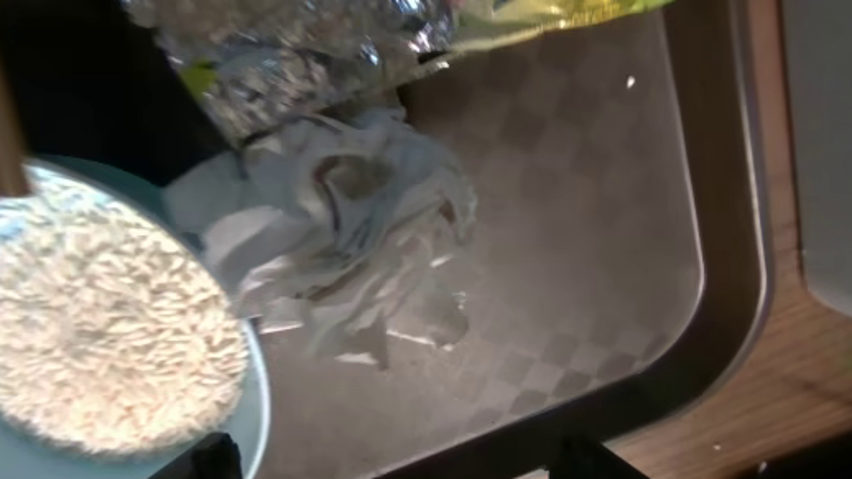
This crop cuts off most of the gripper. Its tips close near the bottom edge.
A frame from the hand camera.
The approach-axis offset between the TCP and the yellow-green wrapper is 77 mm.
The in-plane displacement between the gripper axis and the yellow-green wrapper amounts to 32 mm to the right and 73 mm up.
